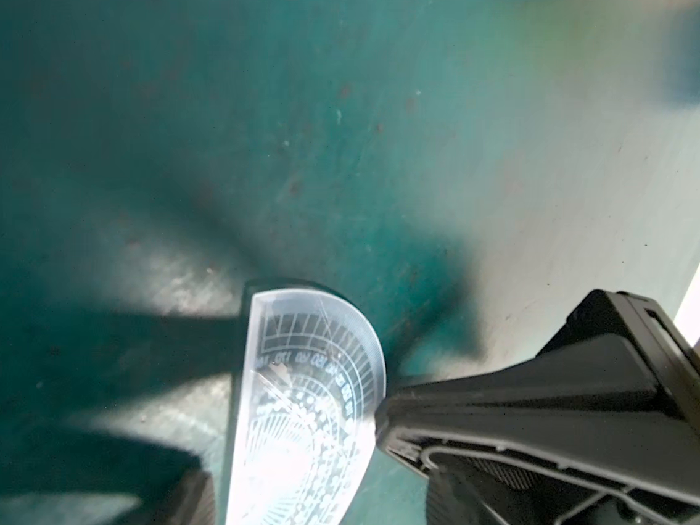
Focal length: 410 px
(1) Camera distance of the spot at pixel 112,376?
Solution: 6.6 centimetres
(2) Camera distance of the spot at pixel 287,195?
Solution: 7.9 centimetres
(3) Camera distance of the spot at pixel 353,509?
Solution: 13.6 centimetres
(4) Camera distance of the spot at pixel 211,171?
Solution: 6.7 centimetres
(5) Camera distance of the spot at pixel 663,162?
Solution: 25.5 centimetres
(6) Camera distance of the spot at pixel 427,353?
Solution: 13.9 centimetres
